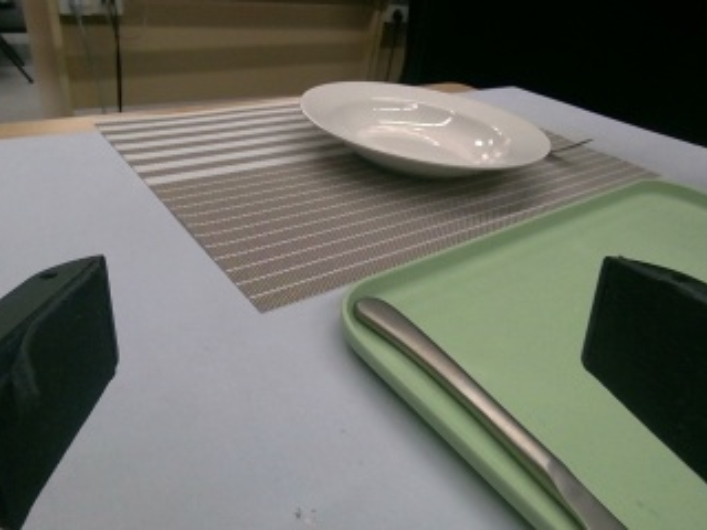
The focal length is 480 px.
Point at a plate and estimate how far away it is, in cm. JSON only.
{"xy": [429, 133], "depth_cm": 46.8}
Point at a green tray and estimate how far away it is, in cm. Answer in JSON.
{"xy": [498, 294], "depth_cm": 26.5}
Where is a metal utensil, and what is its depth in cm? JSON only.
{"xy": [374, 312], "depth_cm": 22.9}
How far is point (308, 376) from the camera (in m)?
0.205
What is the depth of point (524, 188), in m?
0.400
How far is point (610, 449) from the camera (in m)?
0.187
